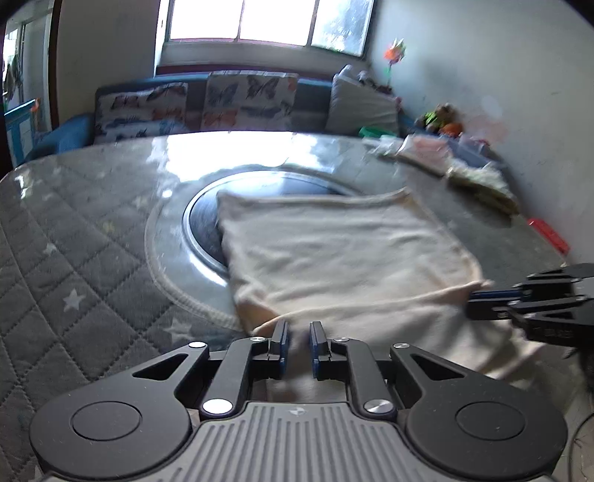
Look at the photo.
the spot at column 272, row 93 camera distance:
1595 mm
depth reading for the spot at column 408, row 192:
394 mm
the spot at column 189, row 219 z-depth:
297 mm
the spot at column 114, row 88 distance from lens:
1233 mm
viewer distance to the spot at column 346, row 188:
418 mm
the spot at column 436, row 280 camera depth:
266 mm
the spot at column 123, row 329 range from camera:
176 mm
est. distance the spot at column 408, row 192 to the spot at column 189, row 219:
316 mm
